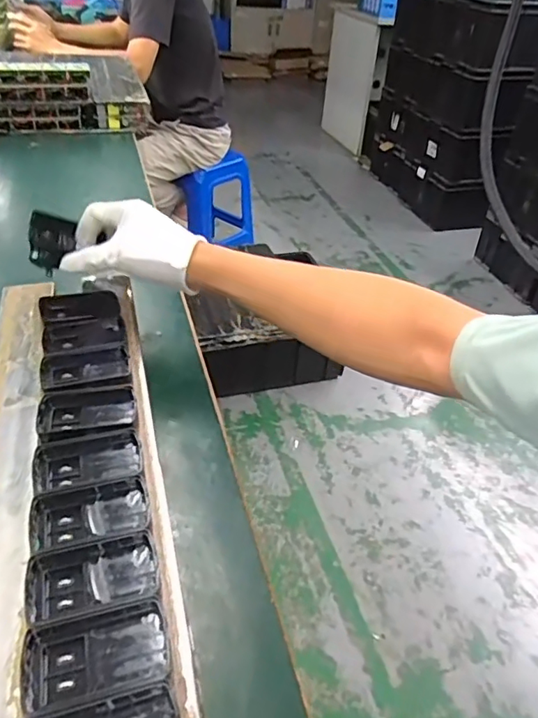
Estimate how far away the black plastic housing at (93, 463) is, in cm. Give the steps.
Endpoints: (32, 471), (139, 451)
Actual size: about 7.5 cm
Size in the image = sqrt((139 - 32)^2 + (471 - 451)^2) = 109 px
Focal length: about 540 px
Distance from the camera = focal length * actual size / size in the image = 540 * 7.5 / 109 = 37.2 cm
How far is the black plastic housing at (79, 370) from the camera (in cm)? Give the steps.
Endpoints: (40, 375), (128, 364)
Actual size: about 7.4 cm
Size in the image = sqrt((128 - 40)^2 + (375 - 364)^2) = 89 px
Distance from the camera = focal length * actual size / size in the image = 540 * 7.4 / 89 = 44.9 cm
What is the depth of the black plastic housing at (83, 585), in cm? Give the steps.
Endpoints: (25, 595), (155, 564)
Actual size: about 7.6 cm
Size in the image = sqrt((155 - 25)^2 + (595 - 564)^2) = 134 px
Distance from the camera = focal length * actual size / size in the image = 540 * 7.6 / 134 = 30.6 cm
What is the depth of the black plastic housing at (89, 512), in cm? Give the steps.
Endpoints: (29, 527), (147, 504)
Actual size: about 7.5 cm
Size in the image = sqrt((147 - 29)^2 + (527 - 504)^2) = 120 px
Distance from the camera = focal length * actual size / size in the image = 540 * 7.5 / 120 = 33.8 cm
